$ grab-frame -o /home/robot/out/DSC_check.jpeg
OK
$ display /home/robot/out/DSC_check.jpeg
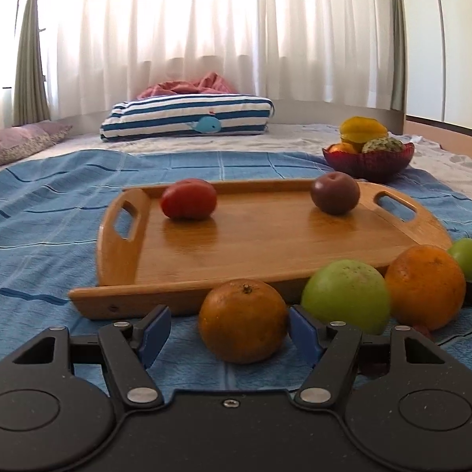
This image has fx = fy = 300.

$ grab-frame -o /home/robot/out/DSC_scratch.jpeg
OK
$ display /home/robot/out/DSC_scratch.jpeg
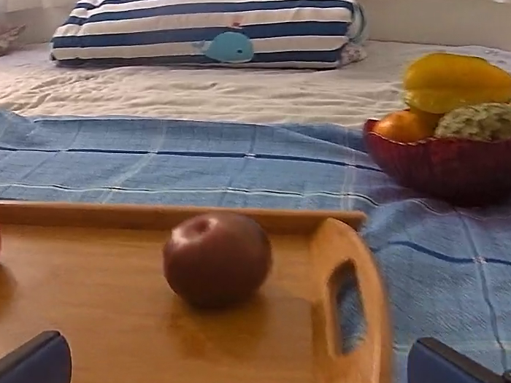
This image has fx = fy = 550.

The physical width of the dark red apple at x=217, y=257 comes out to 6.4 centimetres.
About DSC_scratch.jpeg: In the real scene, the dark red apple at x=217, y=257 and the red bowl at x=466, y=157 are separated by 26.2 centimetres, point to point.
